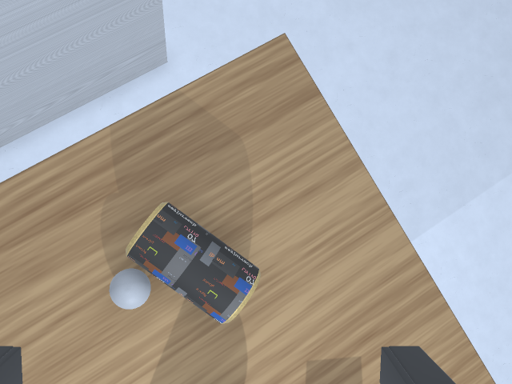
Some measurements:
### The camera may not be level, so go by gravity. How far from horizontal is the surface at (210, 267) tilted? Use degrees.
10

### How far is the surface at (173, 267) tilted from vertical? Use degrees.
64

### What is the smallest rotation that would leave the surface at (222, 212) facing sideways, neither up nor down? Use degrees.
90

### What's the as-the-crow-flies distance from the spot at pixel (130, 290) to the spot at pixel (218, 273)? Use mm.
87

